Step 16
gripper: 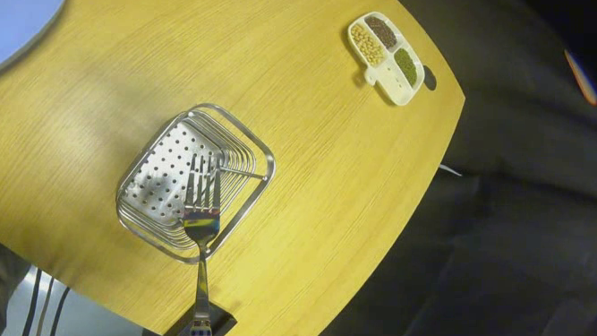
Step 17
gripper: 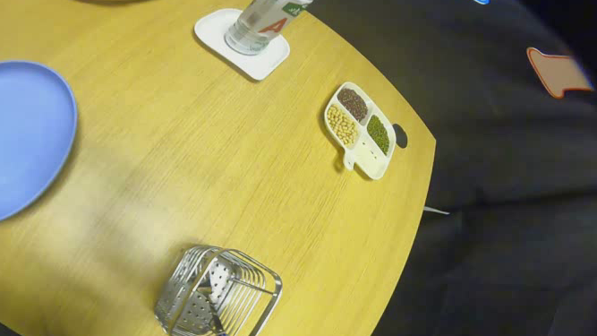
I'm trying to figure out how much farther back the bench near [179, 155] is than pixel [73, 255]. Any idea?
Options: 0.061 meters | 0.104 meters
0.104 meters
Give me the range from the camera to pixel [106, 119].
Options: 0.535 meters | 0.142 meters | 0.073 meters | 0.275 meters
0.275 meters
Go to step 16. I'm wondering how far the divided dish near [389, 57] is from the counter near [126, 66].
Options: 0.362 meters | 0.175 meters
0.362 meters
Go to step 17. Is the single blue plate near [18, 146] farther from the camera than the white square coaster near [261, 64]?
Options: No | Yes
No
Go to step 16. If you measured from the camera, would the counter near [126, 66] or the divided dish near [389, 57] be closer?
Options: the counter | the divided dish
the counter
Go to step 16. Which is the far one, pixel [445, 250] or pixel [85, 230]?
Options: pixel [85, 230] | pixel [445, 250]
pixel [445, 250]
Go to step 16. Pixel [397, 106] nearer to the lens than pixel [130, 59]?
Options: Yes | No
No
